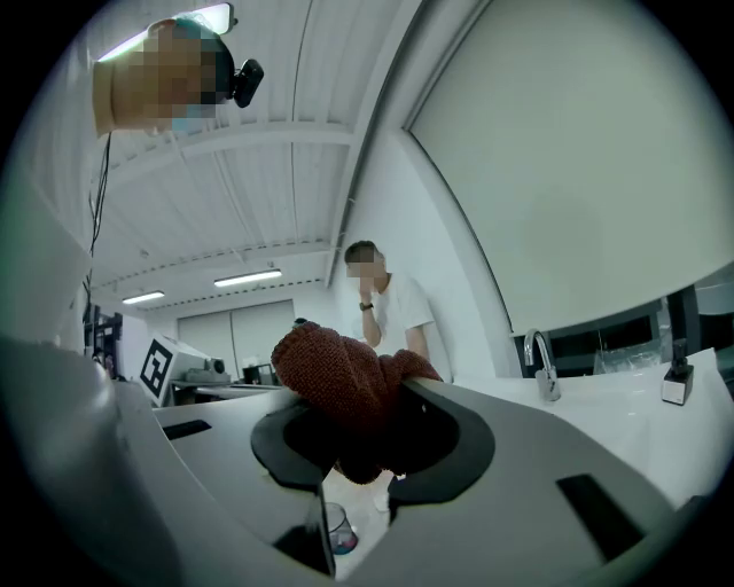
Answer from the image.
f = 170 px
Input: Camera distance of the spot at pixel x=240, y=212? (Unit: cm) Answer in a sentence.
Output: In this image, the depth of the spot at pixel x=240, y=212 is roughly 165.5cm.
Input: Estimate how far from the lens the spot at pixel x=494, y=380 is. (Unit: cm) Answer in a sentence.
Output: From the viewpoint of this photo, the spot at pixel x=494, y=380 is 59.1cm away.
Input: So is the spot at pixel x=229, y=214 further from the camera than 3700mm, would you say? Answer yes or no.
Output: no
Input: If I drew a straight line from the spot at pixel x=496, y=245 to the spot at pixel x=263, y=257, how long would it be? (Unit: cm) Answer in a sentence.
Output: Measured in 3D, the distance from the spot at pixel x=496, y=245 to the spot at pixel x=263, y=257 is 293.2cm.
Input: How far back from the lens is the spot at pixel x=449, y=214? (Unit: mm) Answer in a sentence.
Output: The depth of the spot at pixel x=449, y=214 is 824mm.
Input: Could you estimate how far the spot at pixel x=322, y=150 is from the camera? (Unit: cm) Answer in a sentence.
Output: The spot at pixel x=322, y=150 lies at roughly 136.0cm from the camera.
